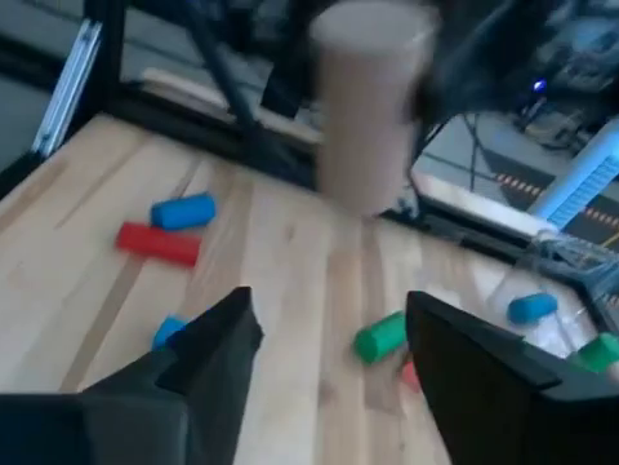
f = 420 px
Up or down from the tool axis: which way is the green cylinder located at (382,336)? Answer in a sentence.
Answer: To aim directly at the green cylinder located at (382,336), the end effector must shift, in its own frame, down.
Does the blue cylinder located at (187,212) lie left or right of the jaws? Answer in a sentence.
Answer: Relative to the end effector, the blue cylinder located at (187,212) falls on the left.
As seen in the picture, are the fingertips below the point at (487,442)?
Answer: No.
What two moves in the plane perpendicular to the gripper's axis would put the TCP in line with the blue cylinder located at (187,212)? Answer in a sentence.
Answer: To line the gripper up with the blue cylinder located at (187,212) in its own frame, it should move 12.1 centimeters to the left and 7.3 centimeters down.
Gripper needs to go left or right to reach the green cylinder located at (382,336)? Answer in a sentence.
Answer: To bring the tool in line with the green cylinder located at (382,336), nudge it right.
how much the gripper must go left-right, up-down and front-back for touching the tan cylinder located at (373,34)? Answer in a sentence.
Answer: The move that takes the tool tip to the tan cylinder located at (373,34), in its own frame, is 0.9 centimeters to the right, 6.6 centimeters up and 2.2 centimeters forward.
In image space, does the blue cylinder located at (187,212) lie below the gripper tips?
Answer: No.
